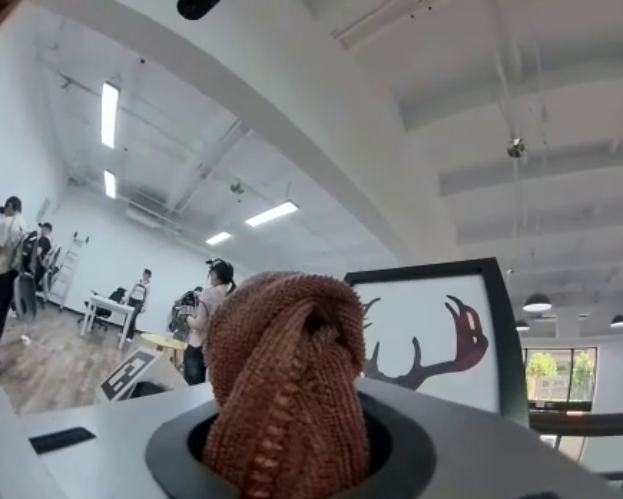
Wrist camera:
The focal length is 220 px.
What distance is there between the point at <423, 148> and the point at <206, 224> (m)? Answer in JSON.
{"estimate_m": 5.93}

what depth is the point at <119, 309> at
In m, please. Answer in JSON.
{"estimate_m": 3.71}

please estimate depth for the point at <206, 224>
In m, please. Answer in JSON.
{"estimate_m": 6.23}

